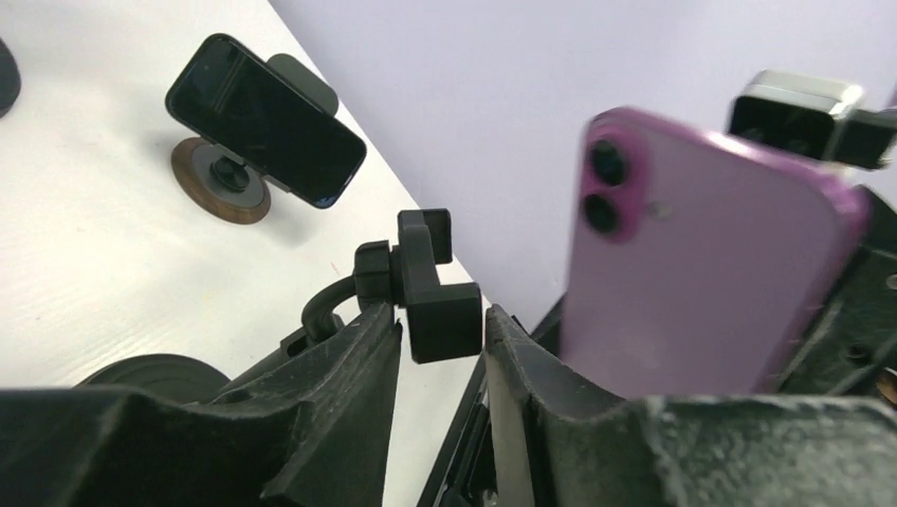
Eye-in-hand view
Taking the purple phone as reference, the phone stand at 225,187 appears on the left side in the photo.
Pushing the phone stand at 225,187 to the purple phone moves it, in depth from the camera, closer
